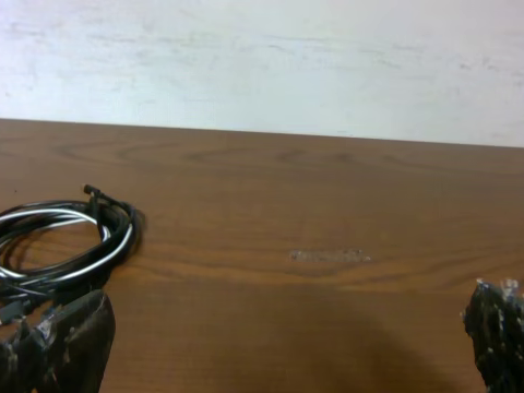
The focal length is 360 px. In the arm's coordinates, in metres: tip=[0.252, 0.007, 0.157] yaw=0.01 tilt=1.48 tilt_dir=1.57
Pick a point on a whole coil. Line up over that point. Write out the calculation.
Whole coil: at (39, 251)
Spot straight below the gripper: below the image
Error right in the image: about -0.232 m
Error up in the image: about 0.204 m
Image right, in the arm's axes = (cos(yaw), sin(yaw)) = (cos(0.01), sin(0.01)) = (1.000, 0.010)
Image up, in the arm's axes = (-sin(yaw), cos(yaw)) = (-0.010, 1.000)
Move = error right * image right + error up * image up = -0.232 * (1.000, 0.010) + 0.204 * (-0.010, 1.000) = (-0.234, 0.202) m
Goal = tip + move = (0.252, 0.007) + (-0.234, 0.202) = (0.018, 0.209) m
Distance to move = sqrt((-0.234)^2 + 0.202^2) = 0.309 m
Lined up before the move (within 0.02 m)? 0.309 >= 0.02, so no
